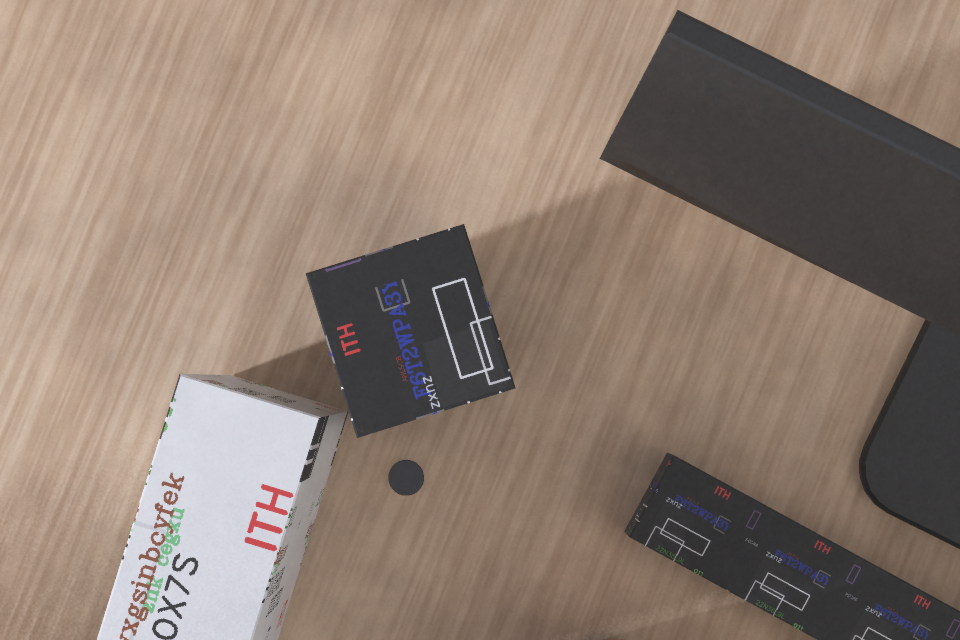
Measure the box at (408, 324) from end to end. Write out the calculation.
Physical size ≈ 7.1 cm
Edge pixels: (385, 249), (436, 412)
Apparent size = √((436 − 385)² + (412 − 249)²) = 171 px
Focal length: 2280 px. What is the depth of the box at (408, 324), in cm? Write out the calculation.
Distance = focal length × physical size ÷ apparent size = 2280 × 7.1 ÷ 171 = 94.7 cm
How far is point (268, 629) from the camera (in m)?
1.042
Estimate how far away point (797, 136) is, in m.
0.714
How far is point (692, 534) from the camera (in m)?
1.110
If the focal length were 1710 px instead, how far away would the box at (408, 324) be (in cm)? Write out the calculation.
Distance = focal length × physical size ÷ apparent size = 1710 × 7.1 ÷ 171 = 71.0 cm
